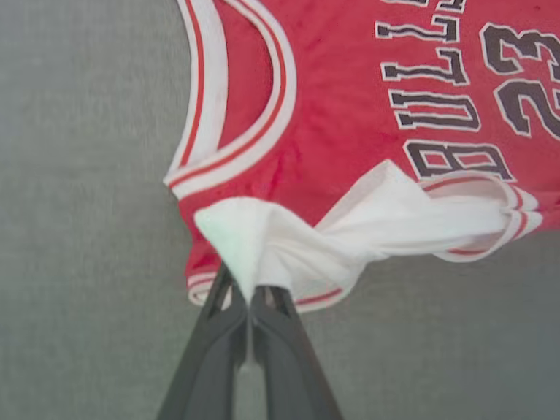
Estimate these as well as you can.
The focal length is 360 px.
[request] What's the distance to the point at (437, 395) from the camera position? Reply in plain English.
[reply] In camera coordinates, the point at (437, 395) has a depth of 0.200 meters.
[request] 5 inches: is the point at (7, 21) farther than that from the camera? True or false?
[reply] True
